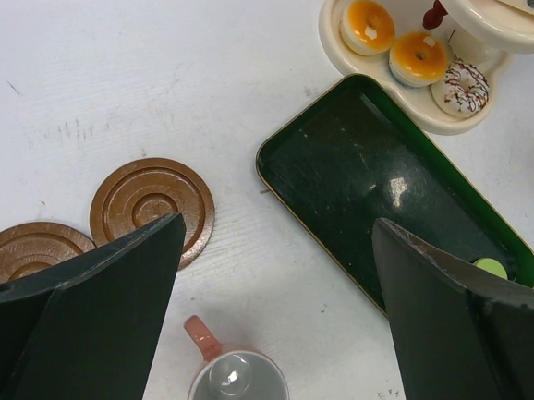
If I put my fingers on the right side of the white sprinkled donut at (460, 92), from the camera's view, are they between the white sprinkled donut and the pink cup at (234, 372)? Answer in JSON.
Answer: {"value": "no"}
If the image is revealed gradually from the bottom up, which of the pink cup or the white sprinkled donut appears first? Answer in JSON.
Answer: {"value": "the pink cup"}
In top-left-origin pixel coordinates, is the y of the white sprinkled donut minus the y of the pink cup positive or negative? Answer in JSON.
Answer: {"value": "negative"}
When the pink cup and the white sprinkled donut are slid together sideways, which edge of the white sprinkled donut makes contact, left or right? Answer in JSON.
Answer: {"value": "left"}
